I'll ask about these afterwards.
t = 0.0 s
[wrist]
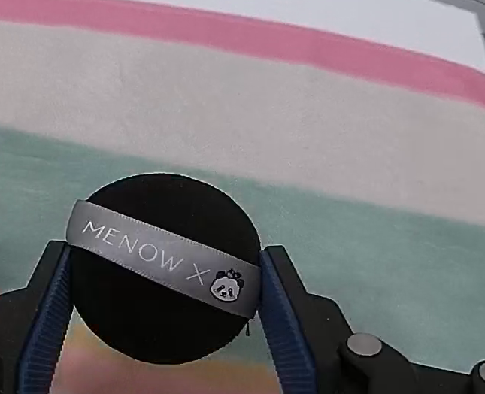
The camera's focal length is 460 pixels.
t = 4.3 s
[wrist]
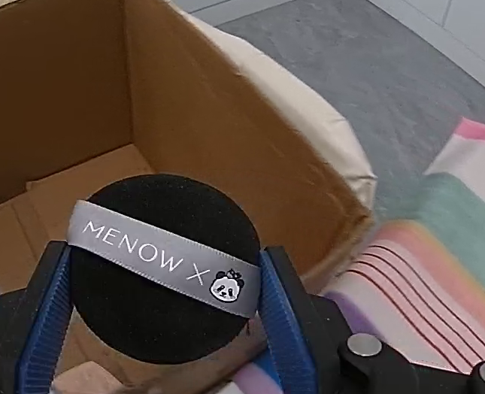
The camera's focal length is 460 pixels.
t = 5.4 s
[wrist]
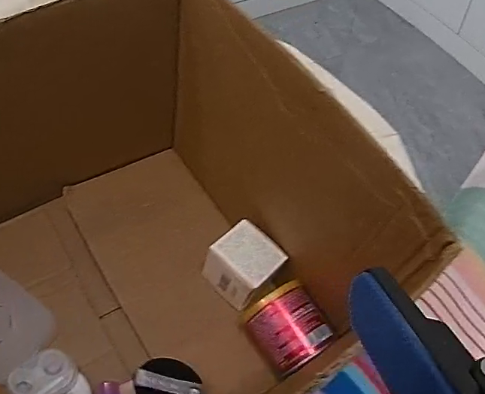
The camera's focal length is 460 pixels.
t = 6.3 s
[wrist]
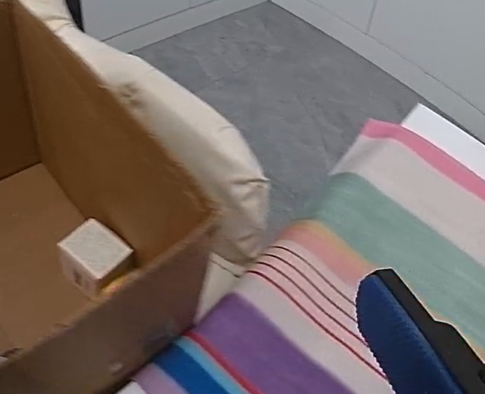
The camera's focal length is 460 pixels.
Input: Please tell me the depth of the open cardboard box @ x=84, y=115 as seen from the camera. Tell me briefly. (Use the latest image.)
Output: Roughly 326 millimetres.
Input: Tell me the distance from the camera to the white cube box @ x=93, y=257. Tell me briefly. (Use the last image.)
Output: Close to 378 millimetres.
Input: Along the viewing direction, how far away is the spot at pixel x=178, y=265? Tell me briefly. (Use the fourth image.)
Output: That's 235 millimetres.
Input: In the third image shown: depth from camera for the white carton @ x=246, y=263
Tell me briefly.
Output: Roughly 369 millimetres.
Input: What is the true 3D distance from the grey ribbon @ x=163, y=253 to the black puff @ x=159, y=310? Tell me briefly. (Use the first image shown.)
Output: 15 millimetres
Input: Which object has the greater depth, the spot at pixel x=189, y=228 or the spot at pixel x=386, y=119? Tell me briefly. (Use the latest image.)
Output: The spot at pixel x=386, y=119 is the more distant one.
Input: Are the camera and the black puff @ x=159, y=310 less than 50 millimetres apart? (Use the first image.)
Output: no
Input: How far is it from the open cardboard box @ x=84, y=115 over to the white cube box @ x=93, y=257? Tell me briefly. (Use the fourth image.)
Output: Around 125 millimetres.
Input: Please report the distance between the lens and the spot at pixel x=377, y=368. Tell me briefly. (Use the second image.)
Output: Somewhere near 78 millimetres.
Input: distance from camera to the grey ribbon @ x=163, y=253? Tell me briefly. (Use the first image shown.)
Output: The grey ribbon @ x=163, y=253 sits about 110 millimetres away.
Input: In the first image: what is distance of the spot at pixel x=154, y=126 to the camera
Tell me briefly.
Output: Depth: 234 millimetres.
